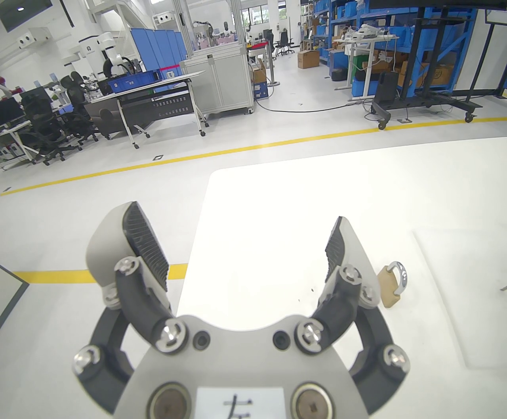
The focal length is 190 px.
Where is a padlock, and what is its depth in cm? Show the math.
Pixel: (391, 290)
Edge pixels: (390, 264), (396, 302)
Size in the image = sqrt((396 - 390)**2 + (302 - 264)**2) = 38 px
Actual size ~ 4.7 cm
Depth = focal length * actual size / size in the image = 190 * 4.7 / 38 = 23.5 cm
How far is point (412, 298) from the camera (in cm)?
24.3
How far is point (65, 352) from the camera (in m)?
0.953
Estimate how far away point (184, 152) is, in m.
2.379
